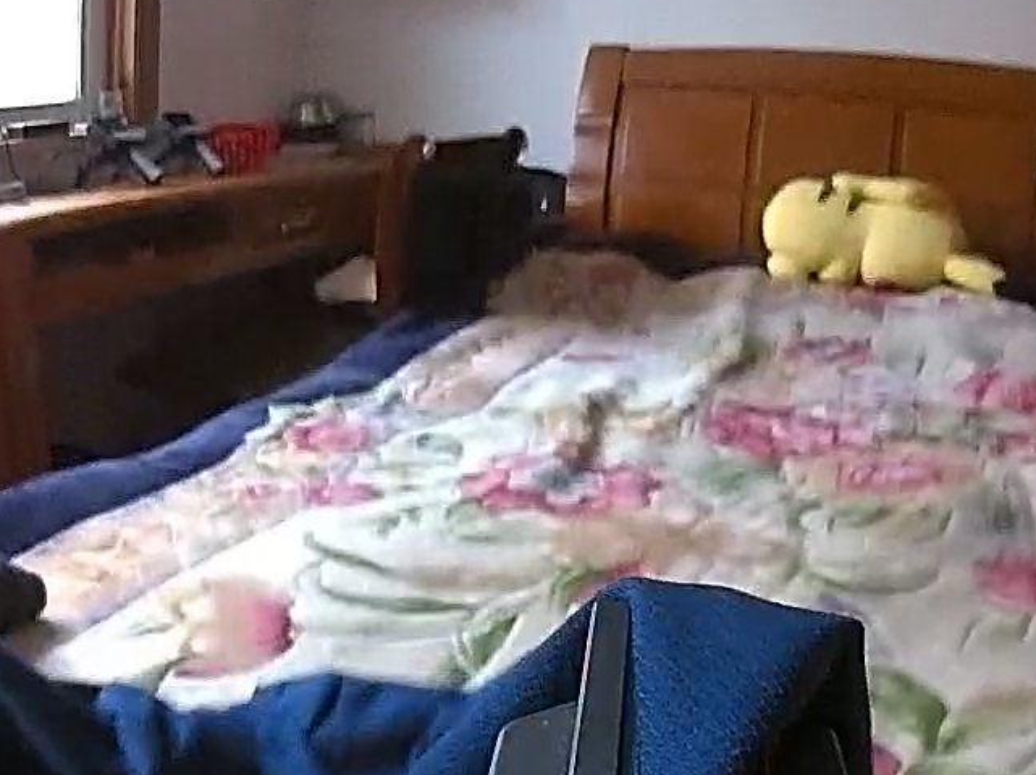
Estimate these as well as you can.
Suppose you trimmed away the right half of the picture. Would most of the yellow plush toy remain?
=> no
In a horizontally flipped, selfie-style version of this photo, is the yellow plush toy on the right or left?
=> left
